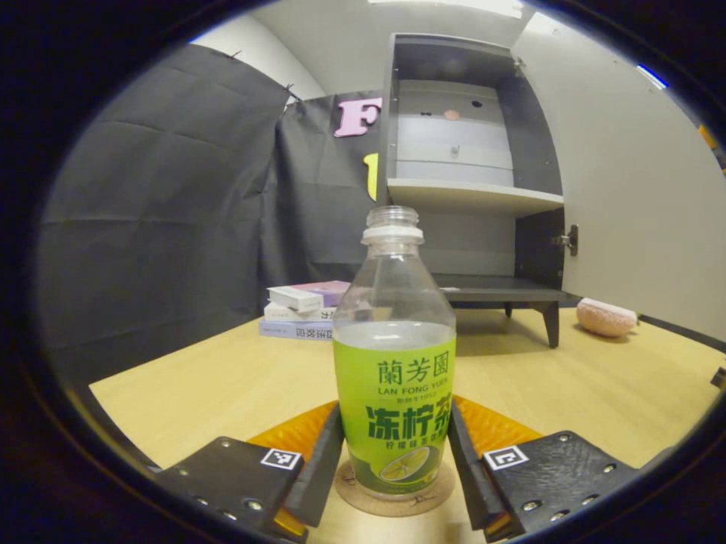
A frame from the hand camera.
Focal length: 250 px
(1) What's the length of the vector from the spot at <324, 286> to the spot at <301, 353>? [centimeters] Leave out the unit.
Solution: 26.9
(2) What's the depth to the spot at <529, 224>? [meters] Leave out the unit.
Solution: 0.512
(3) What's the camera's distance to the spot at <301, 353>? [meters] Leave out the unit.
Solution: 0.444
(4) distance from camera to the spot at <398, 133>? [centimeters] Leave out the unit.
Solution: 66.2
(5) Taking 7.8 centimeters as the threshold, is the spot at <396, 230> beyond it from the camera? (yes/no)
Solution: yes
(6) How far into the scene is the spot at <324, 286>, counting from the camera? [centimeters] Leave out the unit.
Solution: 67.6
